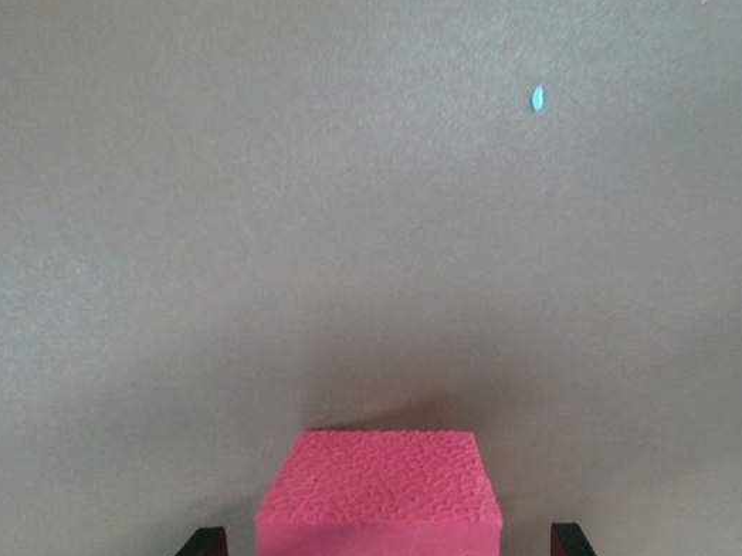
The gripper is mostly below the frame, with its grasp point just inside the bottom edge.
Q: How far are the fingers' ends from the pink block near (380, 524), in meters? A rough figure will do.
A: 0.04
